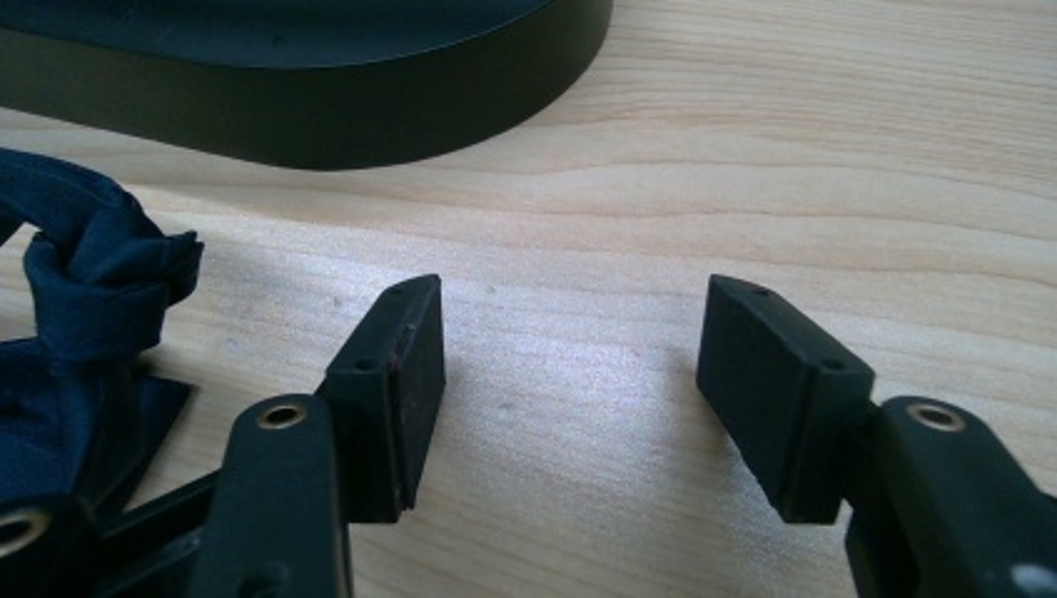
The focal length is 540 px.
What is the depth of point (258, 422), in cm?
6.2
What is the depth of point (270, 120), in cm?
12.2
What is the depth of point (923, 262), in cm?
12.3
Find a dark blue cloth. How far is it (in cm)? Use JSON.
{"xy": [90, 412], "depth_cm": 7.9}
